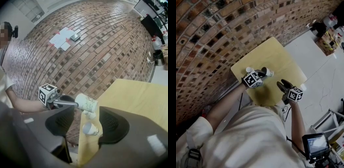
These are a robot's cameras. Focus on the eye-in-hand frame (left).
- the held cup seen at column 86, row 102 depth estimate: 20 centimetres.
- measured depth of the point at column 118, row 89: 38 centimetres.
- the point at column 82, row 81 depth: 53 centimetres.
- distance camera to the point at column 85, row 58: 49 centimetres.
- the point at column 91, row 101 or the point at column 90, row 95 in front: The point at column 91, row 101.
